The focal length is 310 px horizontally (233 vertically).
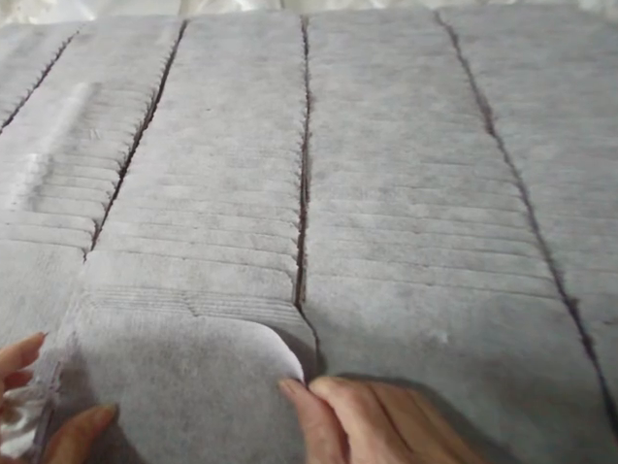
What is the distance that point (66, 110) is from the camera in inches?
10.44

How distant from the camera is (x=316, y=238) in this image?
26.2cm

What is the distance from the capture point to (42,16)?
0.382 m

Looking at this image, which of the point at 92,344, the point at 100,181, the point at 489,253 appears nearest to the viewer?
the point at 92,344

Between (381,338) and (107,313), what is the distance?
18.1 cm

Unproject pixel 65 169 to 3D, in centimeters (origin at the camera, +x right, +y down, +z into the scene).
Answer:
(-21.9, -7.7, 23.1)

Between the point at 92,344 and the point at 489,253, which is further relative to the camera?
the point at 489,253

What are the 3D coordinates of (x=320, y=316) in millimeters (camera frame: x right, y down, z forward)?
(5, 76, 237)

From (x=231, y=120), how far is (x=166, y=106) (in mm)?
79

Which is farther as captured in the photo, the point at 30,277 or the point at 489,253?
the point at 489,253

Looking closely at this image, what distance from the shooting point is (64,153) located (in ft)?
0.782

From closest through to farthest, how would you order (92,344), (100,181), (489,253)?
(92,344), (100,181), (489,253)

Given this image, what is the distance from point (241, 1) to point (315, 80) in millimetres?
273

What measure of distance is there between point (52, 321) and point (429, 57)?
51.1 centimetres

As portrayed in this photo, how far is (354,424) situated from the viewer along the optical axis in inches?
6.39

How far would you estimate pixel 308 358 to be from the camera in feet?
0.721

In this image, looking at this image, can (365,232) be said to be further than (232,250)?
Yes

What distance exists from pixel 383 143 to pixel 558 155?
0.136 m

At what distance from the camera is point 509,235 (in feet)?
0.986

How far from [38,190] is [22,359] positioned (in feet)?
0.602

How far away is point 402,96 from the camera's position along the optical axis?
363 millimetres

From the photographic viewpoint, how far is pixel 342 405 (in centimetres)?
16.7

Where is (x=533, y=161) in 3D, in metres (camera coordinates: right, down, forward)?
(0.174, -0.081, 0.344)
